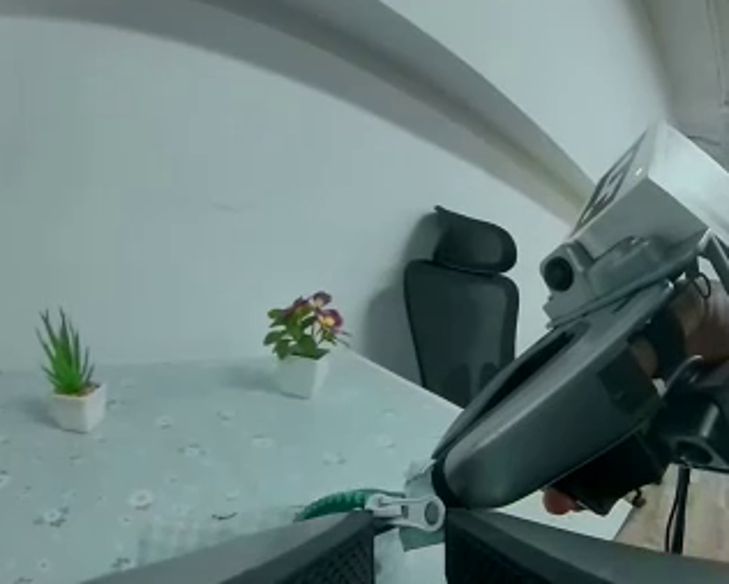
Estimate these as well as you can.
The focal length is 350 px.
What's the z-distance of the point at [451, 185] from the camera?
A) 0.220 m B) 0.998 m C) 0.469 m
B) 0.998 m
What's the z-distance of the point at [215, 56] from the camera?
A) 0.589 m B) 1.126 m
A) 0.589 m
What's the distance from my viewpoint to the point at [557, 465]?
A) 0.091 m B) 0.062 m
A) 0.091 m
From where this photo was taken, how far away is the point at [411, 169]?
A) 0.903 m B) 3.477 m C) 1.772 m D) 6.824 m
A) 0.903 m
